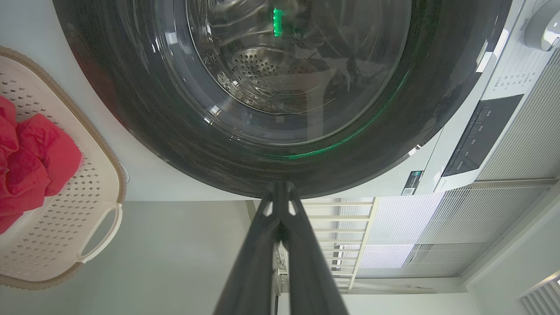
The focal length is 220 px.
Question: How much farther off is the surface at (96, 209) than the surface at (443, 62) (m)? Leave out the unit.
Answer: 0.133

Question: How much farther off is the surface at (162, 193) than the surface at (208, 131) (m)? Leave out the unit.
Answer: 0.121

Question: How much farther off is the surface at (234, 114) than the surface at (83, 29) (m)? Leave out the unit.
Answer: 0.121

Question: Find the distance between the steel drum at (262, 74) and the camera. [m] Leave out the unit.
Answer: 0.309

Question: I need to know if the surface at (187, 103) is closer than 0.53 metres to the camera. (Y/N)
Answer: Y.

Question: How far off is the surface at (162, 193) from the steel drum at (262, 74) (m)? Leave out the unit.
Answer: 0.329

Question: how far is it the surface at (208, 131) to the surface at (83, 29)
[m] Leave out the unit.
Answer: 0.181

